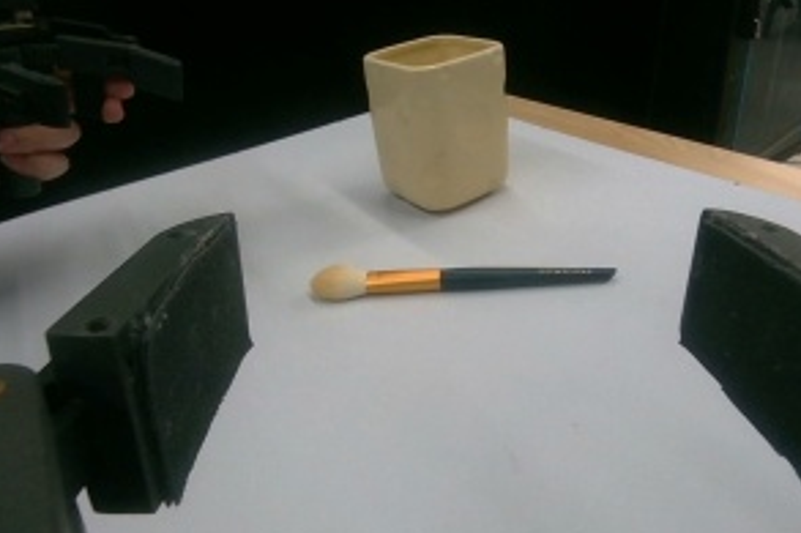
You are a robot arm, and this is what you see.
Does the cup have a width below 4 centimetres?
no

Where the makeup brush located at (340, 282) currently is, that's where the cup located at (433, 77) should go; what's the move in the camera's left/right, up/down and forward/back directions?
5.7 centimetres left / 13.4 centimetres down / 3.0 centimetres back

